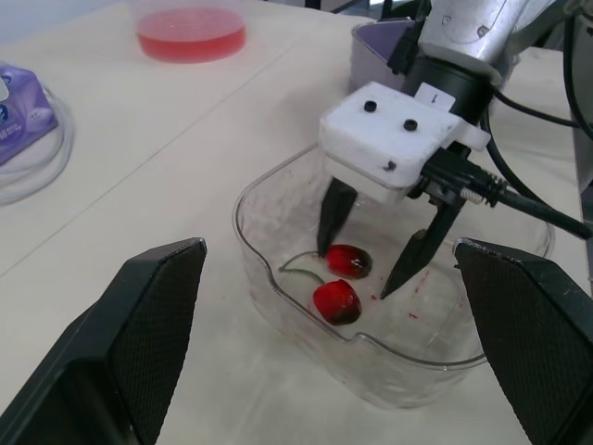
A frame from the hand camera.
Query: What's the range from the camera to point column 512, row 298?
Result: approximately 0.074 m
Query: Which one is closer up, point column 432, row 238 or point column 174, row 135?
Result: point column 432, row 238
Query: Out of point column 244, row 57 and point column 258, row 352, which one is the farther away?
Result: point column 244, row 57
Query: Of point column 47, row 185 and point column 417, row 407, which has the smaller depth?
Result: point column 417, row 407
Query: Using depth, how far is point column 417, row 407 from point column 258, row 352?
Result: approximately 0.095 m
Query: Find the real distance, not the image one, between point column 512, row 298 and point column 174, row 135.
Result: approximately 0.367 m
